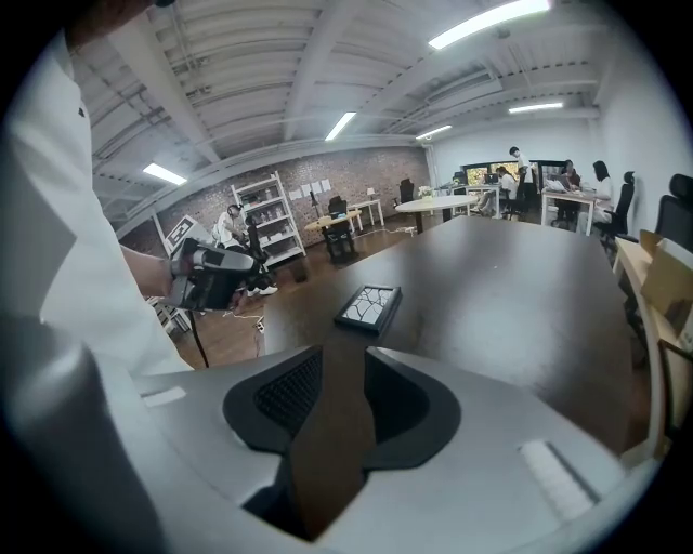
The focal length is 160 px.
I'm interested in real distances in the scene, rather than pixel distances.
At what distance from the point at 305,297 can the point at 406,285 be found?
0.948ft

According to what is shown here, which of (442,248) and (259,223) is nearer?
(442,248)

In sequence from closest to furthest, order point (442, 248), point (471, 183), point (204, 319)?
point (442, 248)
point (204, 319)
point (471, 183)

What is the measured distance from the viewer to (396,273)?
0.47m

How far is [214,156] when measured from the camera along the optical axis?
2.42 metres

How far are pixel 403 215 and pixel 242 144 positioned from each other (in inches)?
181.81

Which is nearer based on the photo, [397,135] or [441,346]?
[441,346]

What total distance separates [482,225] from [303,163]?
4.16 metres

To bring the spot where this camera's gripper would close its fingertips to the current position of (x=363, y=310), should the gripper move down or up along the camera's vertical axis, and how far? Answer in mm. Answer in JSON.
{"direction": "down", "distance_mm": 28}

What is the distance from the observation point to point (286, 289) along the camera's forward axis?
94.98 inches

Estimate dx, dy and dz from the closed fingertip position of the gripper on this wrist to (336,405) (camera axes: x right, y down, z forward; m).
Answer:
(-0.009, 0.136, 0.092)

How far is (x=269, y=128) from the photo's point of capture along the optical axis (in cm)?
243.7

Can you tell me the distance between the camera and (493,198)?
2.85m

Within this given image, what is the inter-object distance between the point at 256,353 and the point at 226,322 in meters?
0.97

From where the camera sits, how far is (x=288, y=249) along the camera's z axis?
3810mm

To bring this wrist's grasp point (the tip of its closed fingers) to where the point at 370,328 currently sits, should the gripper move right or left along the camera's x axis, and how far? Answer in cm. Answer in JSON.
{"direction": "right", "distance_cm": 5.2}

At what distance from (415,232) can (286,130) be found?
337.1 centimetres

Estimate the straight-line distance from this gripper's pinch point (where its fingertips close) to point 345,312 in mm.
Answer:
263

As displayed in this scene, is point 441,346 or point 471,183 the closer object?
point 441,346

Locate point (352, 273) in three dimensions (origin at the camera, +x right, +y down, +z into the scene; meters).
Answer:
(0.016, -0.002, 0.538)

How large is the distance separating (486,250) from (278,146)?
4.23 meters

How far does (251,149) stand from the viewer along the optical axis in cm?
297.3

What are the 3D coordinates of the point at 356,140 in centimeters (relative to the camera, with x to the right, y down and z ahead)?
(25.2, -360.8, 370.5)

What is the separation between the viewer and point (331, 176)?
3.86m

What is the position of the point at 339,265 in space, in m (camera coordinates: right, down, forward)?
(-0.130, -0.133, 2.667)

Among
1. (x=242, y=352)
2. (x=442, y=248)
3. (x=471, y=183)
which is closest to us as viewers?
(x=442, y=248)

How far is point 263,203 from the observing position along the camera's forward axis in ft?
10.15
